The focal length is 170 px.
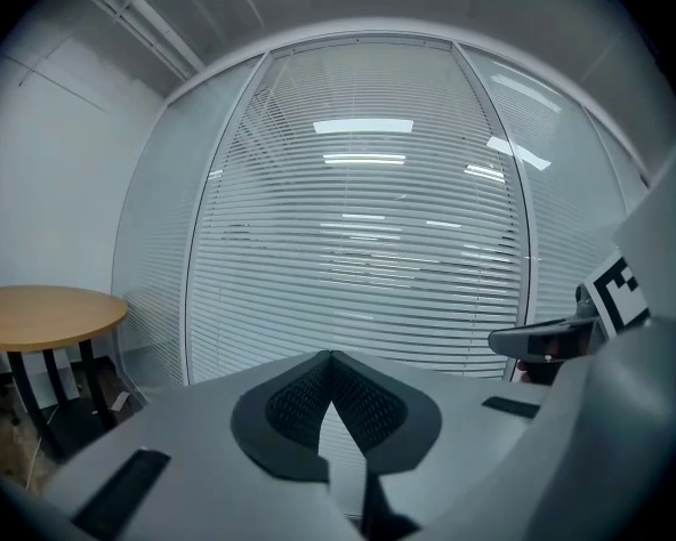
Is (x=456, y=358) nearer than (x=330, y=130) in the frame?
Yes

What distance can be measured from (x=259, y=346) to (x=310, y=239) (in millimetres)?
297

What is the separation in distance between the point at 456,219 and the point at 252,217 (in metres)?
0.499

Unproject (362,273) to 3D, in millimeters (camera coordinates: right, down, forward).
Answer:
(52, 6, 365)

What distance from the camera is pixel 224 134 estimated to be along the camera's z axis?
1.505 feet

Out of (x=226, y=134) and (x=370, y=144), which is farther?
(x=226, y=134)

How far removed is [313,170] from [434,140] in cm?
33.0

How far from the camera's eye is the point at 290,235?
15.58 inches

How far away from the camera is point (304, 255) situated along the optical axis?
1.271 ft

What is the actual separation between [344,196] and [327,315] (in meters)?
0.274

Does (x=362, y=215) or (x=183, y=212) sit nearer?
(x=362, y=215)

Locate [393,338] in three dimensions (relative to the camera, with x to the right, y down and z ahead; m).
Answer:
(0.119, 0.146, 0.348)

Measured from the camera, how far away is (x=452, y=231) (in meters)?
0.339

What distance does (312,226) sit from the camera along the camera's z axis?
38.9cm

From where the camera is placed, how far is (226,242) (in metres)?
0.424

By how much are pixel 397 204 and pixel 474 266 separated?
221mm

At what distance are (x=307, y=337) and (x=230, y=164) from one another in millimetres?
568

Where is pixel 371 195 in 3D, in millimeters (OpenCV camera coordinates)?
(78, -171, 372)

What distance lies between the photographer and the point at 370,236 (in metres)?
0.367

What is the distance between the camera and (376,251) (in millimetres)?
364

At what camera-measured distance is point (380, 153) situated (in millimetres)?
374
